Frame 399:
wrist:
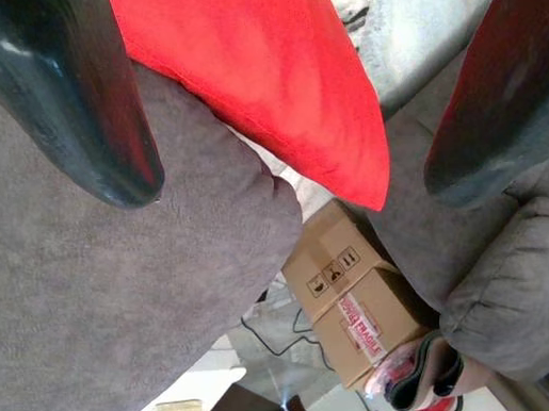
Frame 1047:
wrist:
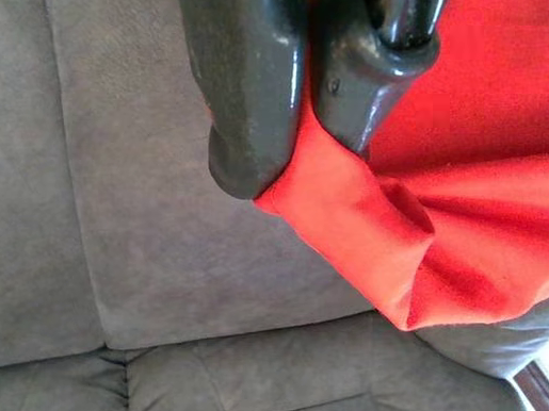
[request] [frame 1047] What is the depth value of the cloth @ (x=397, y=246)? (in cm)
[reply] about 6.8 cm
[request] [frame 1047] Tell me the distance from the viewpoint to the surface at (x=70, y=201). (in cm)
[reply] about 41.6 cm
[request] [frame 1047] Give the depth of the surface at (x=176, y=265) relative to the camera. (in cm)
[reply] about 49.3 cm
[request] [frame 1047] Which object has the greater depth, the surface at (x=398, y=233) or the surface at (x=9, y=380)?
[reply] the surface at (x=9, y=380)
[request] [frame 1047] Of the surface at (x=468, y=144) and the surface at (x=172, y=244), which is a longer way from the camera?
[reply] the surface at (x=172, y=244)
